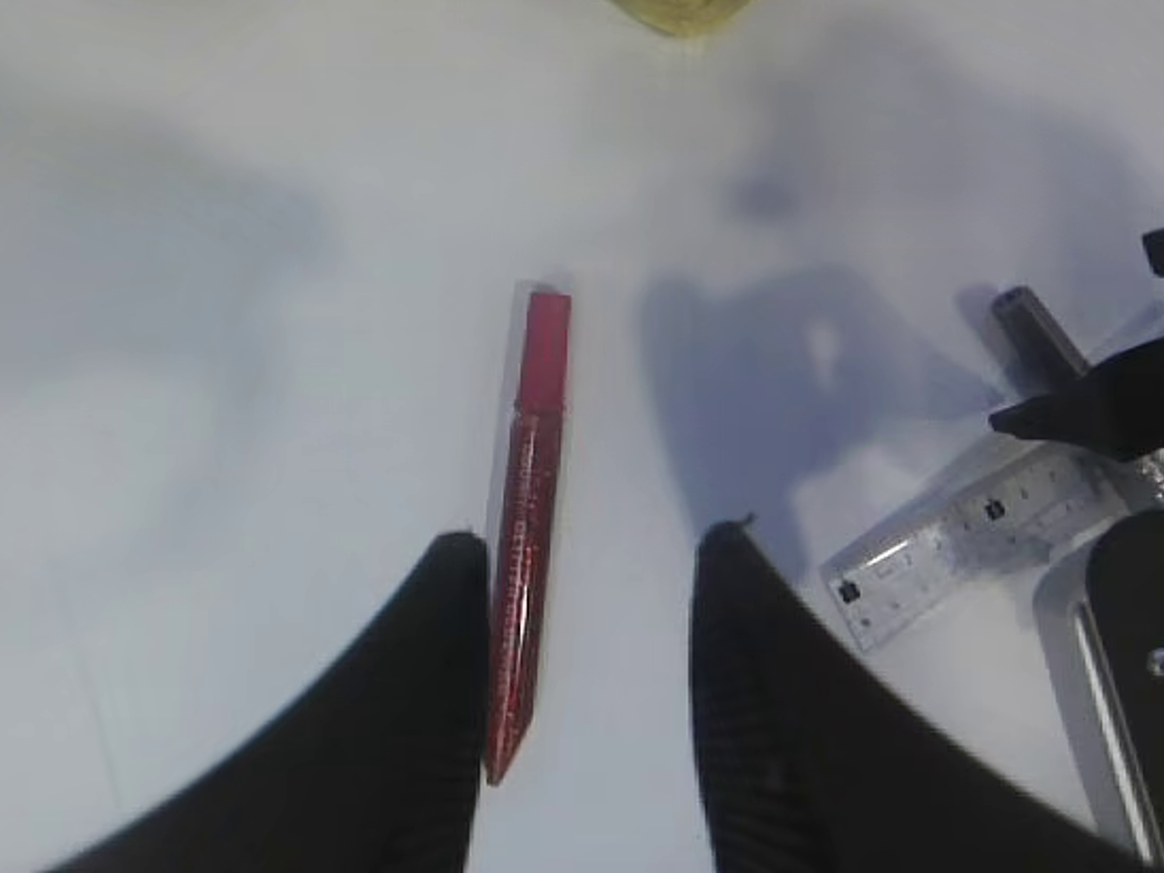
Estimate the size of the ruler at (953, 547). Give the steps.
Real size ~ 9.4 cm
Edges: (837, 605), (1109, 470)
Apparent size = sqrt((1109 - 837)**2 + (605 - 470)**2) = 304 px
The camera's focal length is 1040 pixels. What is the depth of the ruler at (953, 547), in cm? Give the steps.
Distance from the camera = focal length * real size / apparent size = 1040 * 9.4 / 304 = 32.2 cm
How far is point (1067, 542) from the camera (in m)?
0.318
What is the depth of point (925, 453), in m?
0.310
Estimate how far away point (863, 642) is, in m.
0.305
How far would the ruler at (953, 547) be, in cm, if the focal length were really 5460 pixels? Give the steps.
Distance from the camera = focal length * real size / apparent size = 5460 * 9.4 / 304 = 168.8 cm
